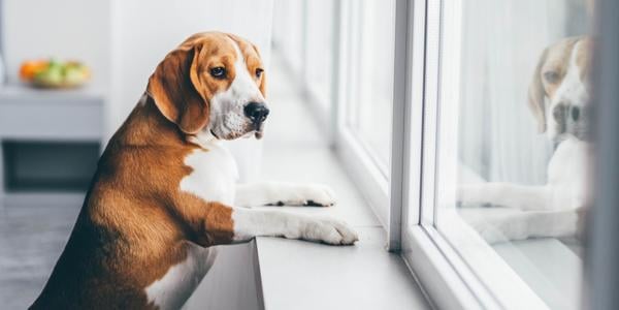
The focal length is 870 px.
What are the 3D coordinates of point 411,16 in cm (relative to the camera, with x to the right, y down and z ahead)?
(15, -21, 133)

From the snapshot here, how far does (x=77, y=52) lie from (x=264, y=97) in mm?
2959

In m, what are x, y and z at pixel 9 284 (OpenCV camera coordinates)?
(-0.69, 0.30, 2.02)

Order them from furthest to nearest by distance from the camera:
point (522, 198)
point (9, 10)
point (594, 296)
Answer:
1. point (9, 10)
2. point (522, 198)
3. point (594, 296)

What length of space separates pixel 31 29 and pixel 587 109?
145 inches

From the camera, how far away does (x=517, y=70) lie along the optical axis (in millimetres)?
1031

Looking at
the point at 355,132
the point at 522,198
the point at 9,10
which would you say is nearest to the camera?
the point at 522,198

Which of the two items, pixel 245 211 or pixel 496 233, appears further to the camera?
pixel 245 211

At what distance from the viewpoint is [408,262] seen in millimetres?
1344

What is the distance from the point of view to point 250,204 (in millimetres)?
1509

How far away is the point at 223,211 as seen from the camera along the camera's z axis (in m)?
1.28

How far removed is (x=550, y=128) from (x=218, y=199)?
0.55 meters

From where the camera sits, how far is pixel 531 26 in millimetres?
966

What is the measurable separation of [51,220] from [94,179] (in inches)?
91.7

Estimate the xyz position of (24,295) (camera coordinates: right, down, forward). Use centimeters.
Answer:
(-54, 27, 166)

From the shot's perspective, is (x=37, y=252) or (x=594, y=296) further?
(x=37, y=252)

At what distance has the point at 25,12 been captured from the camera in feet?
13.1

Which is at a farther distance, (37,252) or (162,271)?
(37,252)

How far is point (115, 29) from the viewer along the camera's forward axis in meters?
1.46

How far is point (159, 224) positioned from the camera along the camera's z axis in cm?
126

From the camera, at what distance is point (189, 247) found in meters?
1.29

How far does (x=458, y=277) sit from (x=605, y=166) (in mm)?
541

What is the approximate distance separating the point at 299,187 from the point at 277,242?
0.73ft
